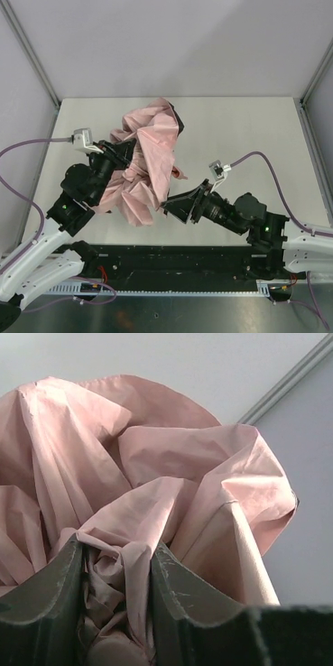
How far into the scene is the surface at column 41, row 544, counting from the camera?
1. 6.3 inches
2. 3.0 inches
1. 6.3 inches
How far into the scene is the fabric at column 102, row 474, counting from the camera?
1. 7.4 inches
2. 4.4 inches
1. 7.4 inches
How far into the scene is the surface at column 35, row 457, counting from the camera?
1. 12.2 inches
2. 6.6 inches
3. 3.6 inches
2. 6.6 inches
